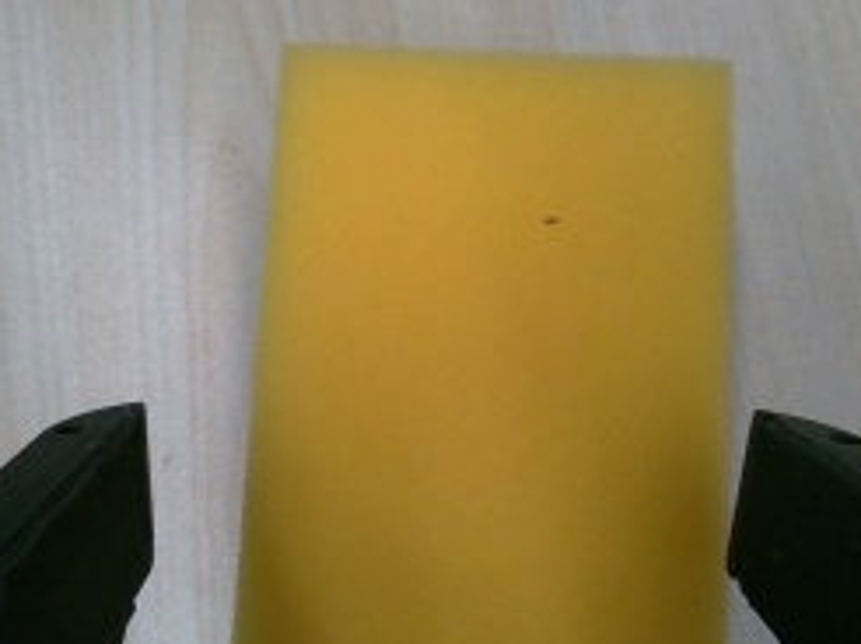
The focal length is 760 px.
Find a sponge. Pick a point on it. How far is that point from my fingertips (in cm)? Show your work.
Where the fingertips would meet: at (426, 432), depth ≈ 11.2 cm
Sponge: at (491, 418), depth ≈ 10.9 cm
Ahead = object depth − fingertip depth = 10.9 − 11.2 = -0.3 cm
Right of the fingertips ≈ 0.9 cm
Down from the fingertips ≈ -0.2 cm
Total distance = √(ahead² + right² + down²) = √((-0.3)² + 0.9² + (-0.2)²) = 1.0 cm
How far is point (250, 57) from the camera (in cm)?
15.5
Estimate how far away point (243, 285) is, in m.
0.149
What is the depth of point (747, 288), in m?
0.145
